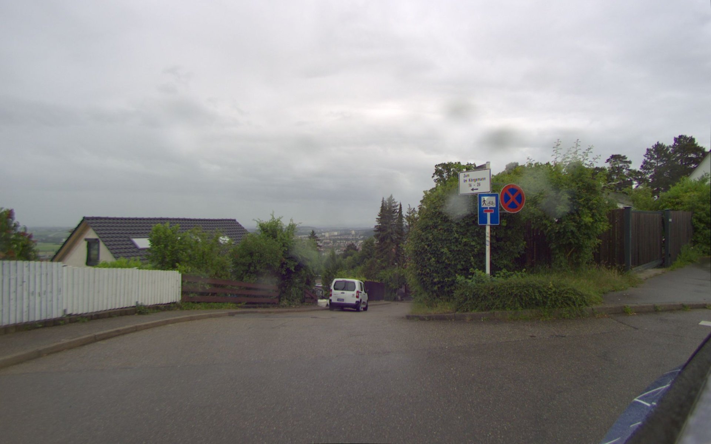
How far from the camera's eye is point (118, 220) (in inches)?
835

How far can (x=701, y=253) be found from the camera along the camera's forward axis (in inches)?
484

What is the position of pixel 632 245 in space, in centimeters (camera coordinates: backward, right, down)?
(-809, 619, 58)

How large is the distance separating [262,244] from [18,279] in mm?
10479

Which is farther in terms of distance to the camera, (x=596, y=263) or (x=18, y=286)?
(x=596, y=263)

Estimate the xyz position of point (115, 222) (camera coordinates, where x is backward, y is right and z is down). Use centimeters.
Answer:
(-2096, -1341, 23)

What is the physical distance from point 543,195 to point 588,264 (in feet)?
5.70

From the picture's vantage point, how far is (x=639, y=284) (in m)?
7.65

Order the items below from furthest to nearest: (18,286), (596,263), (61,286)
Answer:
(596,263), (61,286), (18,286)

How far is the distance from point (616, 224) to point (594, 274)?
174cm

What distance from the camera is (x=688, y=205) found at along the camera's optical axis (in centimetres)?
1382

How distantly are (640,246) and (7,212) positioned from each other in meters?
13.4

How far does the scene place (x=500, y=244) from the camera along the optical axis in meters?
8.33

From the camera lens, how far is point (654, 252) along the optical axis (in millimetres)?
9967

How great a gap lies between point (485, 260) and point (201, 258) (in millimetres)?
9041

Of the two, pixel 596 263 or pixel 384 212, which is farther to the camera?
pixel 384 212

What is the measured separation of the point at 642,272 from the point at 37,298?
38.5 feet

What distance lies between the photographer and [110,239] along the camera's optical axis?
19.3m

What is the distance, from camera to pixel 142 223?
22156 millimetres

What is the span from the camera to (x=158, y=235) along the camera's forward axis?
11.5 metres

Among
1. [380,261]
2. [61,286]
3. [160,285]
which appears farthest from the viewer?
[380,261]

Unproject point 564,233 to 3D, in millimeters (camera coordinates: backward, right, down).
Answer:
(-7326, 4257, 297)

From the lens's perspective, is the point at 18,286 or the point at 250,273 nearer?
the point at 18,286
